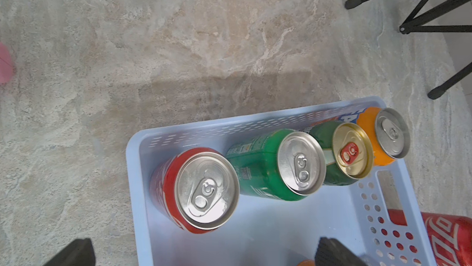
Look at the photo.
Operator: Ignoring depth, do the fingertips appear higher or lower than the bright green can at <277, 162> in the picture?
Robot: Lower
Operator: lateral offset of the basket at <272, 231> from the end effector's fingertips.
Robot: 8.5 cm right
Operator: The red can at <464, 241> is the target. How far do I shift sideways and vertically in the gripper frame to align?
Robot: 29.5 cm right, then 16.1 cm down
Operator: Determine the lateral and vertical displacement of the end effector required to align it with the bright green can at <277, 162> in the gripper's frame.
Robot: 6.2 cm right, then 4.5 cm down
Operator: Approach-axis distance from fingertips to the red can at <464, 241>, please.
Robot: Approx. 11.8 cm
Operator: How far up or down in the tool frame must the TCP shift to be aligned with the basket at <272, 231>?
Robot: 18.3 cm down
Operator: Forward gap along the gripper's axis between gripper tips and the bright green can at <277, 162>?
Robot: Approx. 10.5 cm
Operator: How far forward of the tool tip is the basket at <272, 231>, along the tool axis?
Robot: Approx. 14.8 cm
